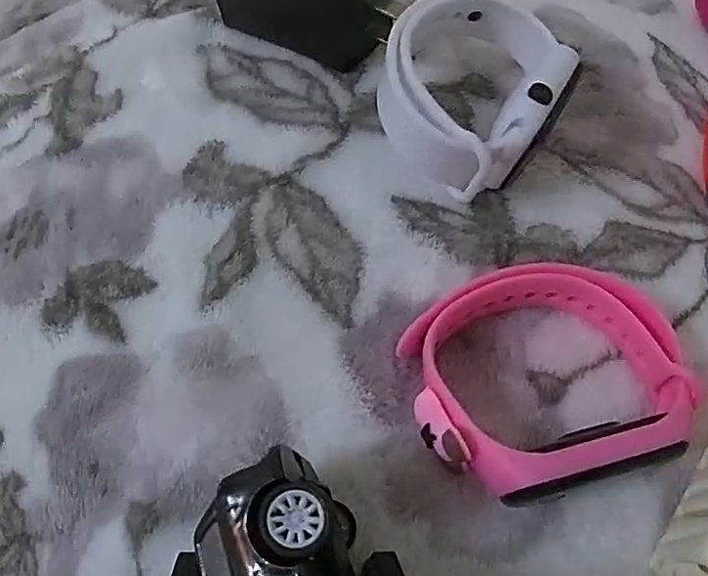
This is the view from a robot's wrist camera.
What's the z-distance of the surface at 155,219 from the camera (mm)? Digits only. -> 158
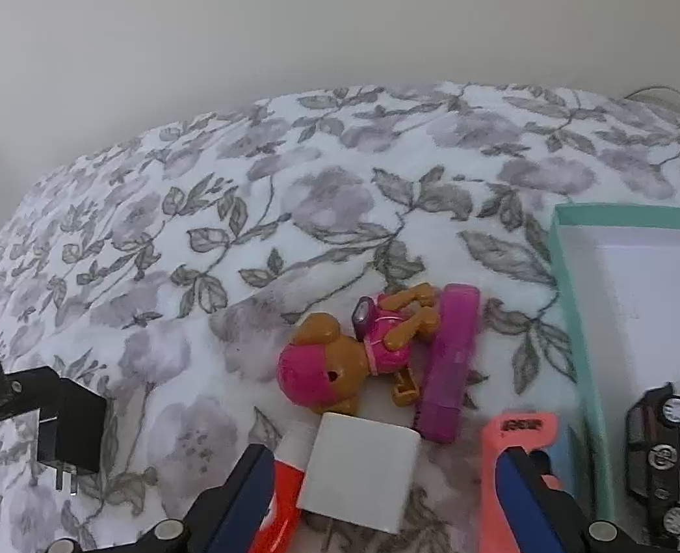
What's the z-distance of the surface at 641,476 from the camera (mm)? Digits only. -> 102
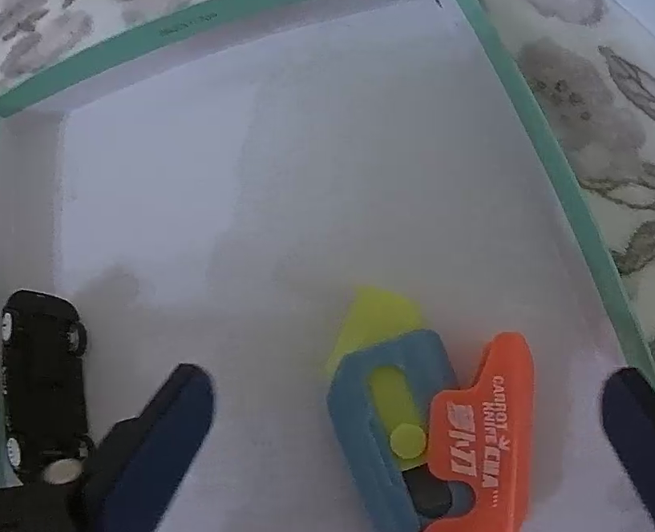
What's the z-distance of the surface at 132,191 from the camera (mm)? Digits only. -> 193
